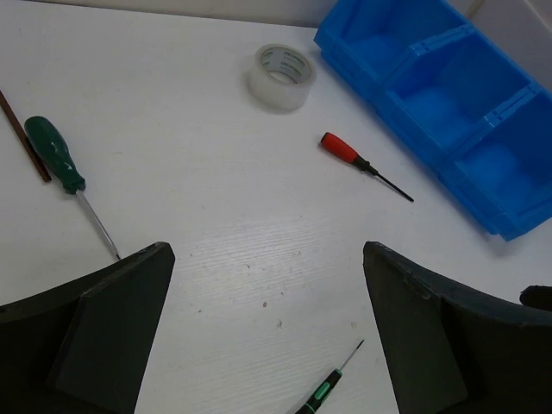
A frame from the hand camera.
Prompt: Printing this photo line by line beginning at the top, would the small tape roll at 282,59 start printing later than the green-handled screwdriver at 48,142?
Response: No.

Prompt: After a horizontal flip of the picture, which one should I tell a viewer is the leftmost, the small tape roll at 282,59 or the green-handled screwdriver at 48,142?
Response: The small tape roll.

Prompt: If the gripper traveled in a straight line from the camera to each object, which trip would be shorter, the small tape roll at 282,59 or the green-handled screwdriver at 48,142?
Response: The green-handled screwdriver.

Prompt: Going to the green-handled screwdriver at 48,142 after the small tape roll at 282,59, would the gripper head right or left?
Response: Left.

